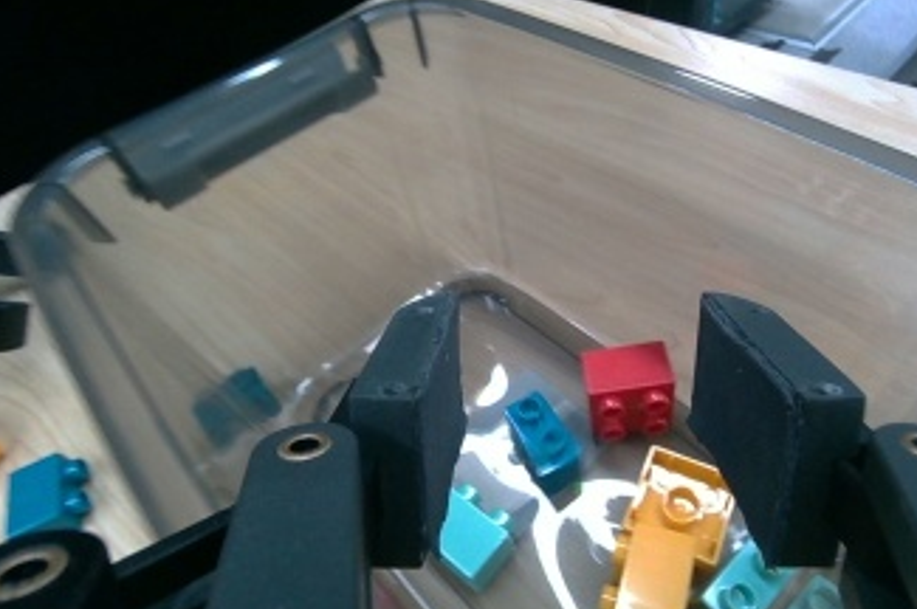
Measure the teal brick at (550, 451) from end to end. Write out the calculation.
Real size ≈ 3.5 cm
Opposite edges: (519, 399), (568, 481)
Size in the image = √((568 - 519)² + (481 - 399)²) = 96 px
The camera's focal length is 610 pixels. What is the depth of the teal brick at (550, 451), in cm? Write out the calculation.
Distance from the camera = focal length · real size / size in the image = 610 · 3.5 / 96 = 22.2 cm
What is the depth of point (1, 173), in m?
0.821
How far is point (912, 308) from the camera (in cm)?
15.5
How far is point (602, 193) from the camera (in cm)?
22.5
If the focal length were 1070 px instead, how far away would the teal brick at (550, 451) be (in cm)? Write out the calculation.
Distance from the camera = focal length · real size / size in the image = 1070 · 3.5 / 96 = 39.0 cm
